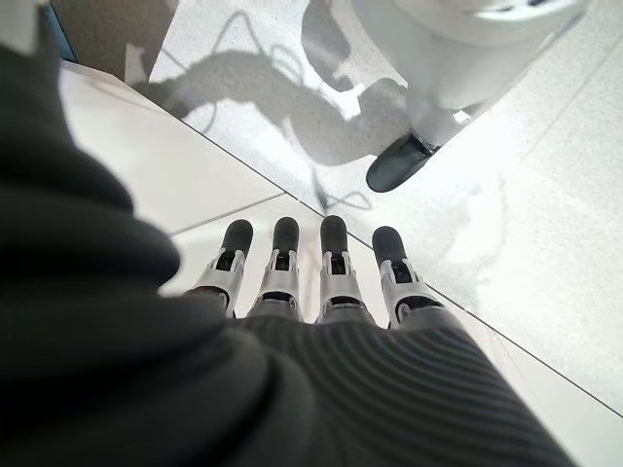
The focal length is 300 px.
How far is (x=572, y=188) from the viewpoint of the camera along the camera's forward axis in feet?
1.622

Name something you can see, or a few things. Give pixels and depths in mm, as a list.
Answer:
- floor (545,195): 503 mm

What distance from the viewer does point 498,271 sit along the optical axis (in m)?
0.531

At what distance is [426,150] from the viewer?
0.501m

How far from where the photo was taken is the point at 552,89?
1.579 feet

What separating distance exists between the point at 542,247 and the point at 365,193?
29.5cm

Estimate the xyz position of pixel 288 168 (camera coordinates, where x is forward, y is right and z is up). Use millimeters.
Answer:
(586, -5, 90)

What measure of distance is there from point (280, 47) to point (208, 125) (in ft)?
0.653

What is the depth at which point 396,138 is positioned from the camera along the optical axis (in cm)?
54.0

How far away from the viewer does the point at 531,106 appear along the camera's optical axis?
1.607 feet

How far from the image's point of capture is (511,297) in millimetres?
530

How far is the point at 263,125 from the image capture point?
1.937 feet

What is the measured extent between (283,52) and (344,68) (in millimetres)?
117

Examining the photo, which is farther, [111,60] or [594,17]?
[111,60]

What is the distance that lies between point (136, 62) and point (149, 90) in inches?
2.37

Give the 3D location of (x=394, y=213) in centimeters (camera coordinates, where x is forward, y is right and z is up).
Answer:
(55.4, 18.8, 0.3)
